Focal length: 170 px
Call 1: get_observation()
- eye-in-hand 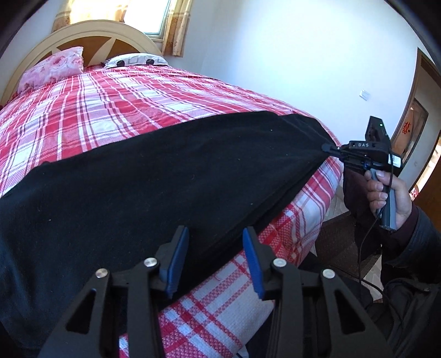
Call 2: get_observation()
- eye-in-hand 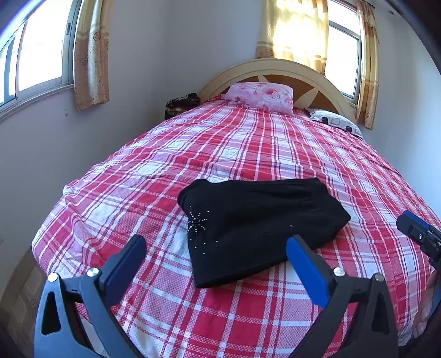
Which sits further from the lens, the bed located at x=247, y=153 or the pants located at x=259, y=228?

Looking at the pants located at x=259, y=228 and the bed located at x=247, y=153, the one further back is the bed.

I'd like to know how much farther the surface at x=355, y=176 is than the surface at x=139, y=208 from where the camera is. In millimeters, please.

Relative to the surface at x=139, y=208, the surface at x=355, y=176 is further back by 183 millimeters.

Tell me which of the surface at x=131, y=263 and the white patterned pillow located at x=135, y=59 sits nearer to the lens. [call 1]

Out of the surface at x=131, y=263 and the white patterned pillow located at x=135, y=59, closest to the camera is the surface at x=131, y=263.

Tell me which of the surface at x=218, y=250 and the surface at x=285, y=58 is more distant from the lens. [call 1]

Between the surface at x=218, y=250 and the surface at x=285, y=58, the more distant from the lens is the surface at x=285, y=58.

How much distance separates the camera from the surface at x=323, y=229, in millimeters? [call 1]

The range from the camera to the surface at x=323, y=229 is 578 millimeters.

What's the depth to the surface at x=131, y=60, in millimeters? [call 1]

From where the picture was taken, the surface at x=131, y=60 is about 984 millimeters away.

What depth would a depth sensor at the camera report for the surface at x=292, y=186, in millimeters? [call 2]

The distance between the lens and the surface at x=292, y=186 is 300 millimeters.

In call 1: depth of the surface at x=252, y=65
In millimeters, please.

The distance from the camera to the surface at x=252, y=65 comes out to 1505 millimeters.

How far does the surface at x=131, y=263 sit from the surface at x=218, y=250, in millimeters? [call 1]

Measured point to point, the surface at x=218, y=250 and the surface at x=131, y=263 are 65 millimeters apart.

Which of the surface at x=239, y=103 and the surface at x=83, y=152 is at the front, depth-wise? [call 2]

When the surface at x=239, y=103 and the surface at x=83, y=152 are compared by distance to the camera, the closer is the surface at x=83, y=152.

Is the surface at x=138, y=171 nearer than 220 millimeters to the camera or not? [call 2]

No

